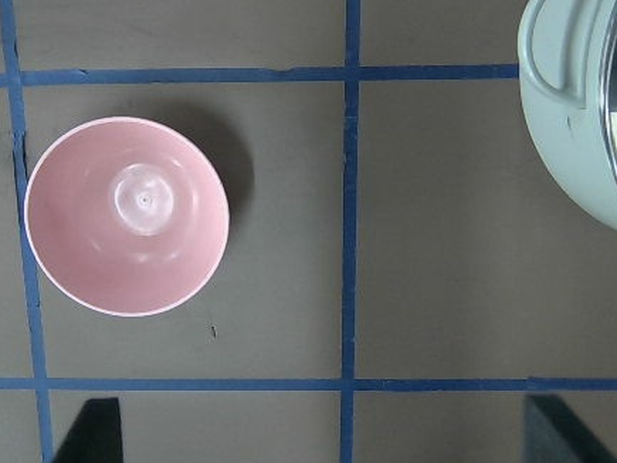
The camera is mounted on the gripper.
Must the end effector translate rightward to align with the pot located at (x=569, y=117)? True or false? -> true
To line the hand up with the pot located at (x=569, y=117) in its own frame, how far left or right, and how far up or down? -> 163 millimeters right and 68 millimeters up
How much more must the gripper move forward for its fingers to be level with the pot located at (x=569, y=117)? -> approx. 226 millimeters
